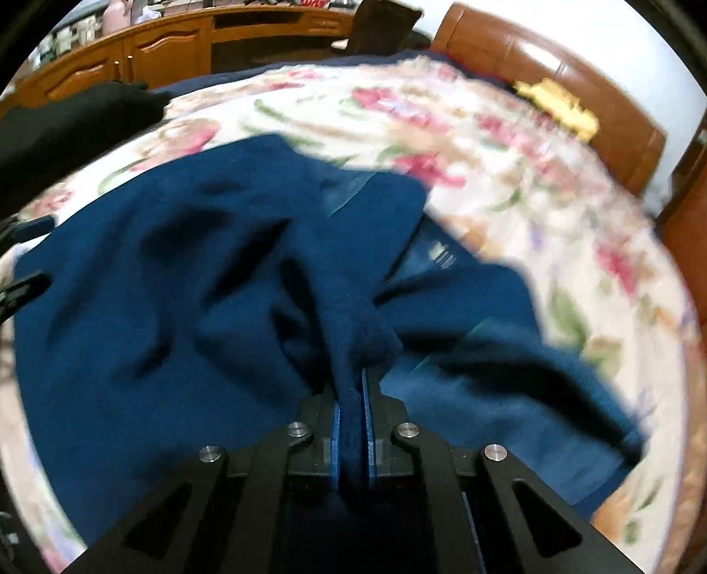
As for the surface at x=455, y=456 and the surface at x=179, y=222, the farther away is the surface at x=179, y=222.
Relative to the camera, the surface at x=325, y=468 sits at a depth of 2.5 inches.
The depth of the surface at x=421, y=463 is 2.4 inches.
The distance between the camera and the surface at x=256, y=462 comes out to 2.4 inches.
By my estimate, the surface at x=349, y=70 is 28.4 inches from the camera.
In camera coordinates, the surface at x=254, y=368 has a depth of 5.1 inches.
